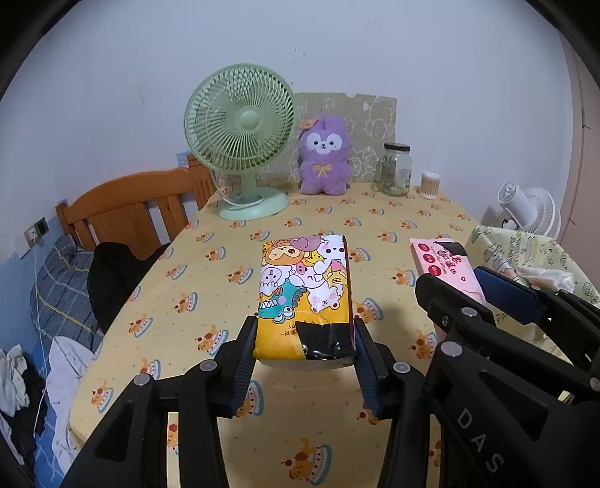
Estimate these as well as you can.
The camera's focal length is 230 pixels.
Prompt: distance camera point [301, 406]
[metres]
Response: 0.174m.

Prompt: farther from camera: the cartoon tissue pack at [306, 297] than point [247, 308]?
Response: No.

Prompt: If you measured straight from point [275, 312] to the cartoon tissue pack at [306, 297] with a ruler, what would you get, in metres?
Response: 0.017m.

